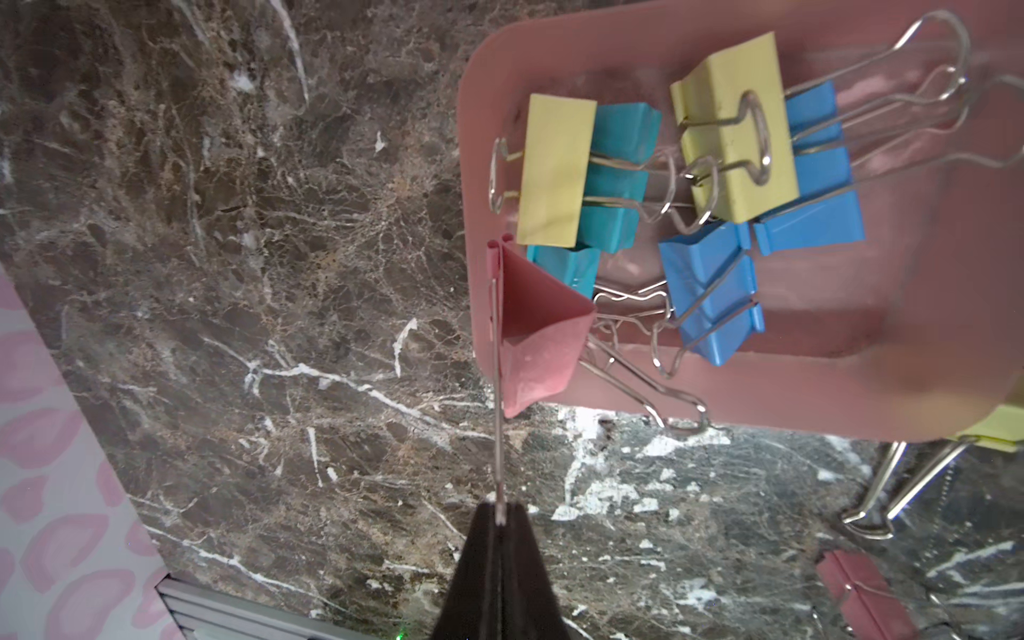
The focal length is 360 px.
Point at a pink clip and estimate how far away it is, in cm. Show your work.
Pixel: (876, 616)
Edge pixels: (841, 612), (887, 585)
Size in the image = √((887 − 841)² + (612 − 585)²) = 53 px
Real size ≈ 2.5 cm
Distance = focal length × real size ÷ size in the image = 360 × 2.5 ÷ 53 = 17.0 cm
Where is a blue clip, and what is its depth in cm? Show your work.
Pixel: (705, 261)
Edge pixels: (702, 229), (726, 361)
Size in the image = √((726 − 702)² + (361 − 229)²) = 134 px
Real size ≈ 5.3 cm
Distance = focal length × real size ÷ size in the image = 360 × 5.3 ÷ 134 = 14.2 cm
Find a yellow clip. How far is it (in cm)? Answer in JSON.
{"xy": [734, 87], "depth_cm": 11.4}
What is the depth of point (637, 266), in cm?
16.9
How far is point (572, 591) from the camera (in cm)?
25.9
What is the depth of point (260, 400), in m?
0.27
